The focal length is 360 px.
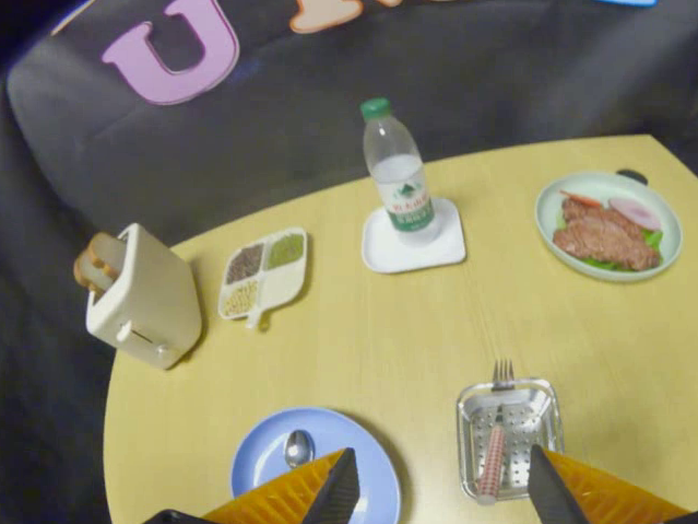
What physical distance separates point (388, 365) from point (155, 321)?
1.124 ft

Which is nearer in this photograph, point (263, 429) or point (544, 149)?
point (263, 429)

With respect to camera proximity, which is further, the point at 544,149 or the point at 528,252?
the point at 544,149

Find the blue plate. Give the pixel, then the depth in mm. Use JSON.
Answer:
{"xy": [371, 487], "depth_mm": 288}

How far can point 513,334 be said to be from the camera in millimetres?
351

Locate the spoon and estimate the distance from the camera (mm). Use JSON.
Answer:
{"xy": [299, 449], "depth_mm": 341}

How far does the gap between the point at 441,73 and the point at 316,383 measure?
1.924 ft

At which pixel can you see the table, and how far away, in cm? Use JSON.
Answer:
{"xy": [672, 380], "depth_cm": 23.2}

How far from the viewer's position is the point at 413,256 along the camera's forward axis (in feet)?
1.571

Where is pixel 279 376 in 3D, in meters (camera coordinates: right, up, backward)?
(-0.096, -0.162, -0.434)

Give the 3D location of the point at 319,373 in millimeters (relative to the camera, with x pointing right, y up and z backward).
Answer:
(-40, -150, -414)

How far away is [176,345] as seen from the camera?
0.499 m

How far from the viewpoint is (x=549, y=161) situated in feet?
1.782

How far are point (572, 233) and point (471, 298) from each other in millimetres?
161

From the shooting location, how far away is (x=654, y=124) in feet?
1.609

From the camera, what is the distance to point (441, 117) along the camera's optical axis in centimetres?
60.6

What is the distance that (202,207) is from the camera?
2.678 ft

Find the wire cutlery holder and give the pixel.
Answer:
[509, 437]

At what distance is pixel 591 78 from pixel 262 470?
0.865 metres

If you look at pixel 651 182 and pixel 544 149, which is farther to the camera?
pixel 544 149

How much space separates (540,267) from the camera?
39.8 centimetres
